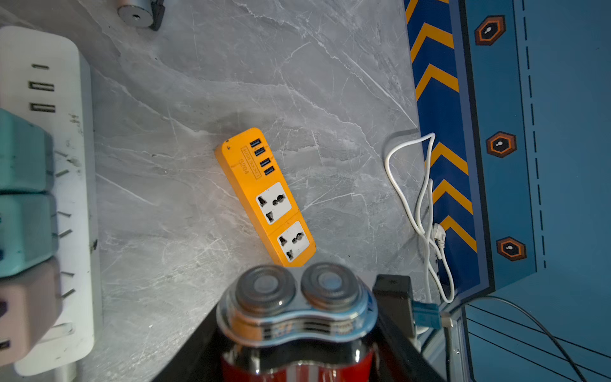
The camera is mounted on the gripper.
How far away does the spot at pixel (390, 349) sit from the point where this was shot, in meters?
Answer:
0.062
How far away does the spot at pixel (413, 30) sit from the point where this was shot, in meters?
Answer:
0.500
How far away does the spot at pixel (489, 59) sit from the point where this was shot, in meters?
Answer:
0.403
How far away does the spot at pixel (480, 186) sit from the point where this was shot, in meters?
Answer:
0.453
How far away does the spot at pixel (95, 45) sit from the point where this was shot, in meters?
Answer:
0.185
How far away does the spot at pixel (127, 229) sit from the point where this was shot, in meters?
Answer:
0.194
